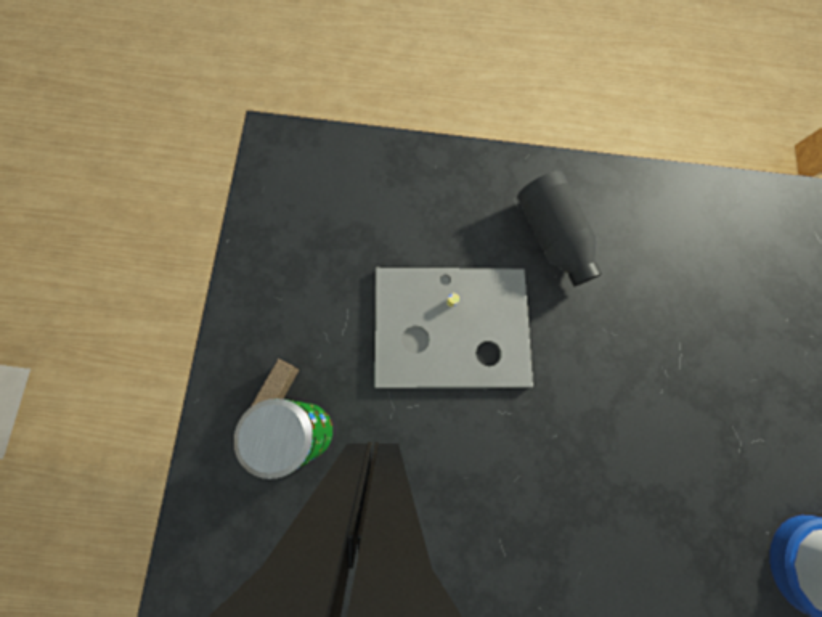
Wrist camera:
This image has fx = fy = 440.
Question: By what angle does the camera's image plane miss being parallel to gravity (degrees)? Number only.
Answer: 76

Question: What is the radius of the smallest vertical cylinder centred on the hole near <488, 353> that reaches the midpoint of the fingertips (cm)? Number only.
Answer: 12.9

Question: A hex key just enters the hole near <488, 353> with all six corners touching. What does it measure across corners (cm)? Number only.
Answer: 2.7

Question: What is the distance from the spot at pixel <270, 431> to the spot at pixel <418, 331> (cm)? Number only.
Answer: 19.7

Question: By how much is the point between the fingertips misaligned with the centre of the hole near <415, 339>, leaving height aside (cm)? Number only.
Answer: 9.2

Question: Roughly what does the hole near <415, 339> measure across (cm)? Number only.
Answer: 2.9

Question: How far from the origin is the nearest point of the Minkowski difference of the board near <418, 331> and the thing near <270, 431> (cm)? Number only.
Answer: 5.2

